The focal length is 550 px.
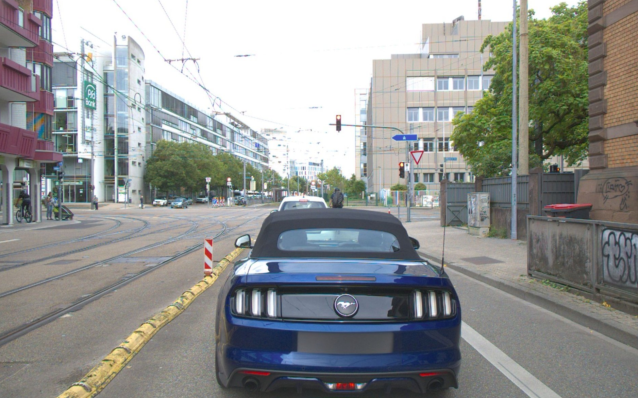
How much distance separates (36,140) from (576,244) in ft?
92.5

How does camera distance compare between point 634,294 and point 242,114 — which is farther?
point 242,114

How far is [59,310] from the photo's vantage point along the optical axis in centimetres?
738

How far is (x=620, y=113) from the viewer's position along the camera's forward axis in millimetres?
11533

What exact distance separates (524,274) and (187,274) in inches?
247

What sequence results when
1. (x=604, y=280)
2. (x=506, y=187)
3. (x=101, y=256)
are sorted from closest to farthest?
(x=604, y=280) → (x=101, y=256) → (x=506, y=187)

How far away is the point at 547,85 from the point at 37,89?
2505cm

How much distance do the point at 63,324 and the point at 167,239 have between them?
12923mm

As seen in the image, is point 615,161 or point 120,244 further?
point 120,244

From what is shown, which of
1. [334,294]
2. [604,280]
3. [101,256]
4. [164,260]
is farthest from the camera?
[101,256]

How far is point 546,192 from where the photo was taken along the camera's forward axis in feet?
48.4

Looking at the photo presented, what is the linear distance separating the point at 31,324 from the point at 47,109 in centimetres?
2865

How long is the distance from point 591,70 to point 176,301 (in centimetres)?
1030

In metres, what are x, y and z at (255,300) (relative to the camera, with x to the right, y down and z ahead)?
(-0.42, 0.65, 3.67)

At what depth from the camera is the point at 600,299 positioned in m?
7.47

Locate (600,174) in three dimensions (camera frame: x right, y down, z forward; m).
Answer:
(6.22, -0.51, 12.08)

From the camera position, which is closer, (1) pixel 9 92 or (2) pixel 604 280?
(2) pixel 604 280

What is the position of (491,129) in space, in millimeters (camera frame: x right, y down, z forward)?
(8159, -3126, 25964)

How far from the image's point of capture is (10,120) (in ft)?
95.2

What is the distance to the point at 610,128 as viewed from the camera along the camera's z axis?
1185 cm

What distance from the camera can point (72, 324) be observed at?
657 centimetres

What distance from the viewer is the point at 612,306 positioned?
279 inches

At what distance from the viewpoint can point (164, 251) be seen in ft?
49.7
